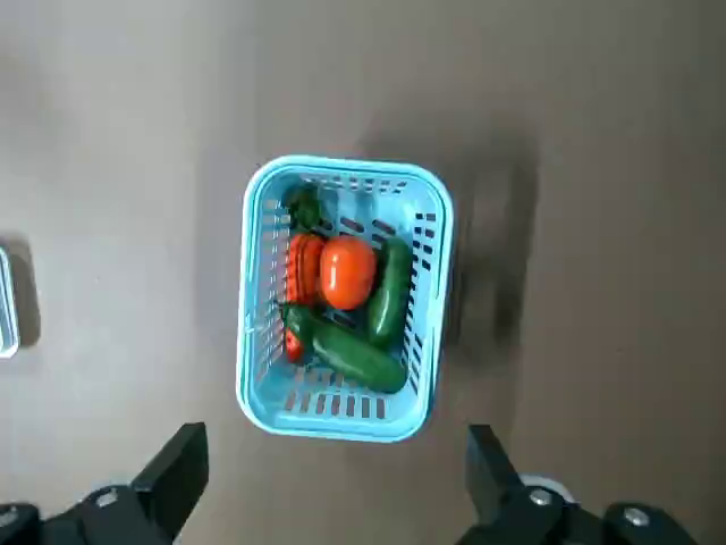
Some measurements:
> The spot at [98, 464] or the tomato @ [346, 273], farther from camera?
The spot at [98, 464]
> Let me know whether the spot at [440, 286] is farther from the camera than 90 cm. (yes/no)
No
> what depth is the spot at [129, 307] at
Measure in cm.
About 58.1 cm
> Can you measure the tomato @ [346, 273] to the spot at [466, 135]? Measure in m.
About 0.232 m
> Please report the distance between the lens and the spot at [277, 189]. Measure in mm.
About 457 mm
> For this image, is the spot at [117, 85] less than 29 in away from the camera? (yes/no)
Yes
